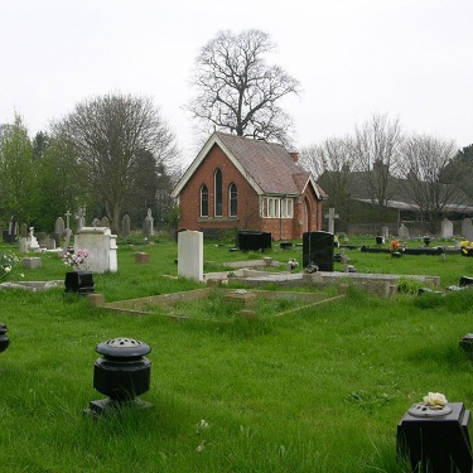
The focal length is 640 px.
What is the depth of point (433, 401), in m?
3.74
